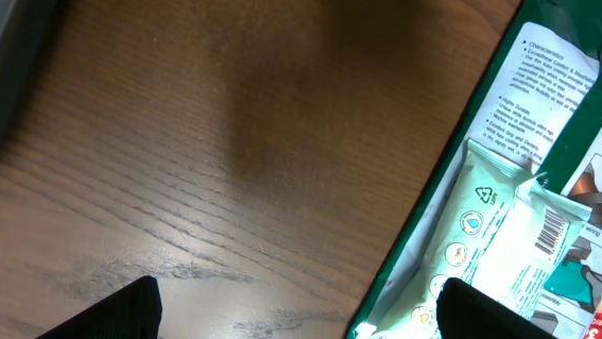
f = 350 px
how far apart pixel (372, 150) and pixel (408, 43)
Report lengths in cm. Around 6.6 cm
Compute the depth of pixel (408, 43) in camera coordinates. Report lengths in cm. Around 20.2 cm
Pixel (580, 119) from pixel (15, 233), distance (cm)? Around 32.9 cm
